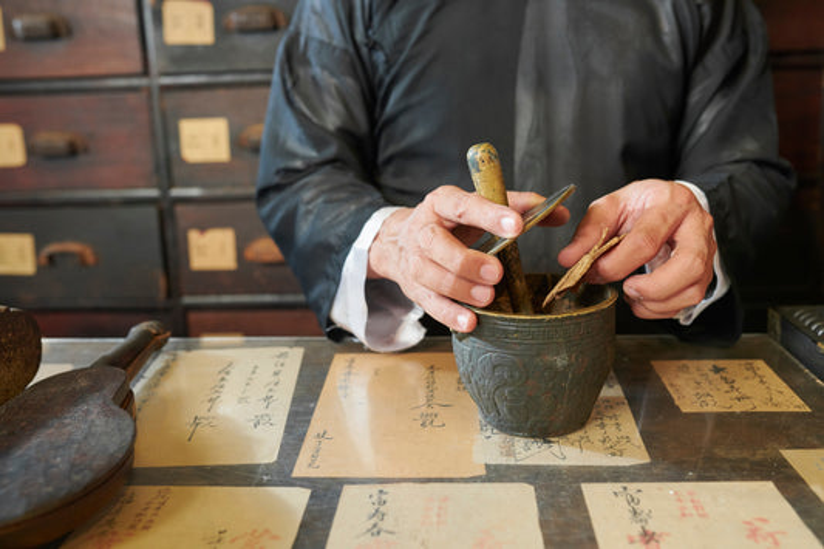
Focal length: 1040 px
Q: need width of the beige paper seen at <391, 419>
(Unit: centimetres) Tell me briefly.
A: Just about 13.5 cm.
